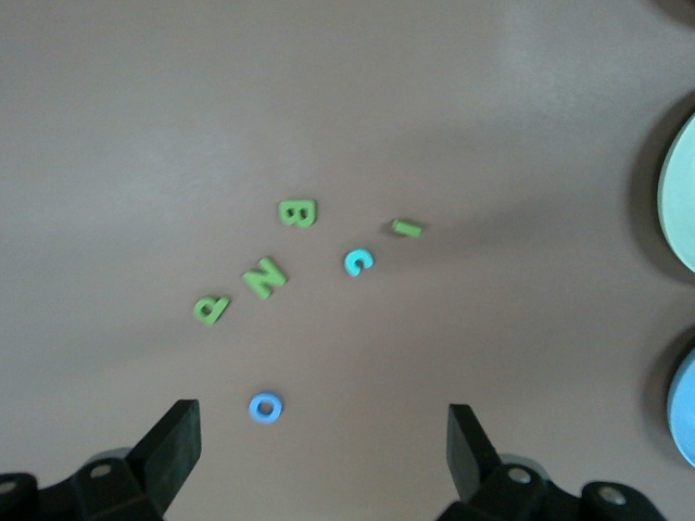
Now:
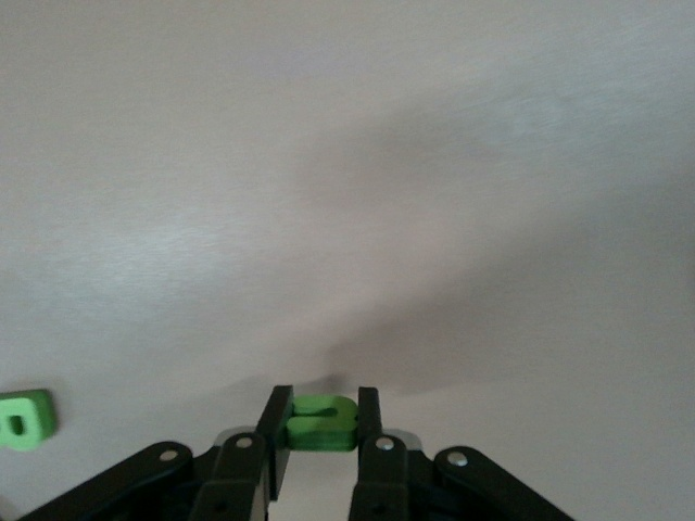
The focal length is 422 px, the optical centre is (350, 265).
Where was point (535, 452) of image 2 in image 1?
[533, 252]
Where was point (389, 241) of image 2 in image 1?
[488, 145]
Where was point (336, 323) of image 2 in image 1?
[458, 179]
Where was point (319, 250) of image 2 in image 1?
[458, 144]
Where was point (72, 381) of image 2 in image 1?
[333, 190]
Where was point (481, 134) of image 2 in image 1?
[536, 104]
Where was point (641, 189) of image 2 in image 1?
[597, 139]
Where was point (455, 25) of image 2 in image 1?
[535, 55]
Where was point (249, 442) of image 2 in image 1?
on the gripper
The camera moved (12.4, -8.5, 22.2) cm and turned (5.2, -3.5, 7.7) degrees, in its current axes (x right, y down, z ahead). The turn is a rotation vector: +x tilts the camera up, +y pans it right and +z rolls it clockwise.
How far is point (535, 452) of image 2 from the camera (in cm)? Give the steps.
In image 1: (533, 252)
Lens distortion: small
Corrected for the turn = (533, 252) rotated by (-5.2, 3.5, -7.7) degrees = (563, 264)
Disparity in y = 264 - 452 = -188 px
Pixels from centre = 264 - 265 = -1 px
Depth = (focal length * move down - pixels from centre * move ahead) / disparity = (422 * (-8.5) - (-1) * 22.2) / (-188) = (-3587 - (-22.2)) / (-188) = -3564.8 / (-188) = 19.0 cm
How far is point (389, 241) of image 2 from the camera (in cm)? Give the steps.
In image 1: (488, 145)
Lens distortion: small
Corrected for the turn = (488, 145) rotated by (-5.2, 3.5, -7.7) degrees = (499, 164)
Disparity in x = 499 - 389 = 110 px
Pixels from centre = 499 - 350 = 149 px
Depth = (focal length * move right - pixels from centre * move ahead) / disparity = (422 * 12.4 - 149 * 22.2) / 110 = (5232.8 - 3307.8) / 110 = 1925 / 110 = 17.5 cm
